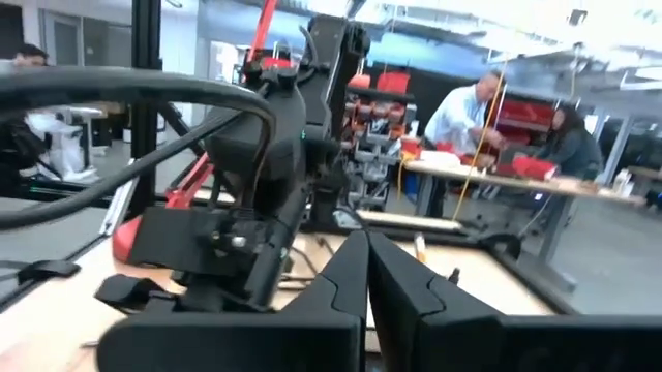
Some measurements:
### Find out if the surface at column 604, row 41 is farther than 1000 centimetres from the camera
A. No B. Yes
A.

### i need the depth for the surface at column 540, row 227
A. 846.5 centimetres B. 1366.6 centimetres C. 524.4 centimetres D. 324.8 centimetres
D.

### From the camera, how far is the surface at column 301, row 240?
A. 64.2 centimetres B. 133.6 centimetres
A.

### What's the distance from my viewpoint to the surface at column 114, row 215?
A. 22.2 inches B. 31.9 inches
A.

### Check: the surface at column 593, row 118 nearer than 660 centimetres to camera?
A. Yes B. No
A.

